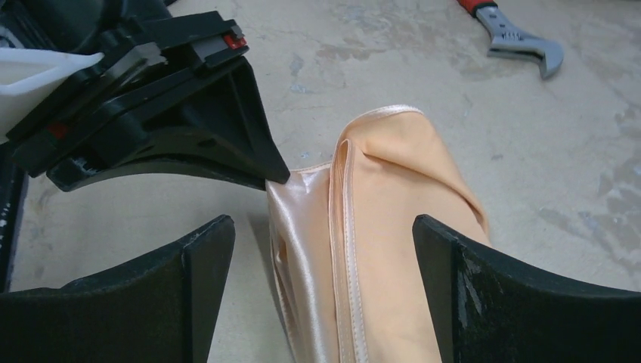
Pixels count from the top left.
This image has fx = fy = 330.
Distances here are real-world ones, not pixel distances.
Point x=559, y=121 and point x=298, y=84 sit about 242 millimeters from each other.
The depth of point x=561, y=35 is 358 millimeters.
Seen from the camera, point x=617, y=123 lies at a depth of 280 millimeters.
The distance from the camera to point x=534, y=115 comes out to 291 millimeters.
From where the picture was taken, point x=298, y=84 is about 331 millimeters away.
For point x=184, y=310 versus point x=559, y=121, the deeper object is point x=559, y=121.
The distance from the camera to point x=95, y=195 is 263 millimeters.
